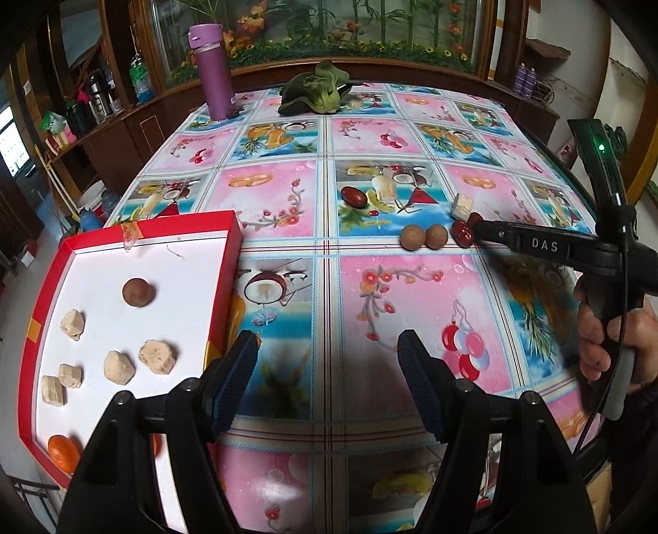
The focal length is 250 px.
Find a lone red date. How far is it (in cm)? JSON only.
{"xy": [353, 196], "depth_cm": 23.3}
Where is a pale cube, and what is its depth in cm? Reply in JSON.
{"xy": [462, 205], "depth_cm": 21.2}
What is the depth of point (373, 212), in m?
0.23
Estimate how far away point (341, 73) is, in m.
0.35
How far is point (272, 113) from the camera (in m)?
0.40
